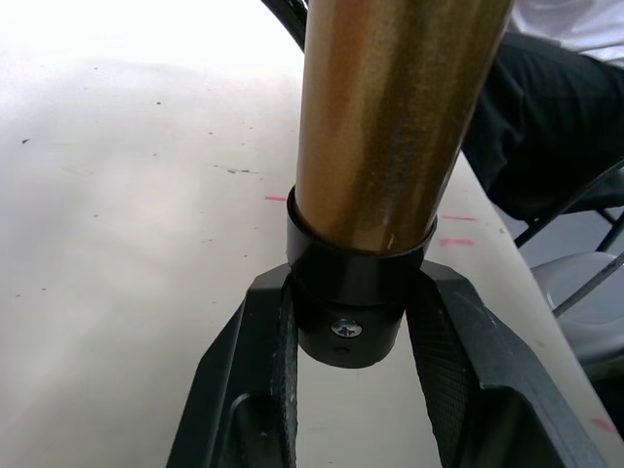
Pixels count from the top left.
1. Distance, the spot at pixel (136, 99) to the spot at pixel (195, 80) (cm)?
Somewhere around 4.7cm.
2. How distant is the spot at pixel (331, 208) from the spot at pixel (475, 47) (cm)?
3.3cm or so.
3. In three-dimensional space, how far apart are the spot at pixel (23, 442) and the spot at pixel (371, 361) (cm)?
It's about 9.5cm.
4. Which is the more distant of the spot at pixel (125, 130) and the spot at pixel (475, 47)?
The more distant is the spot at pixel (125, 130).
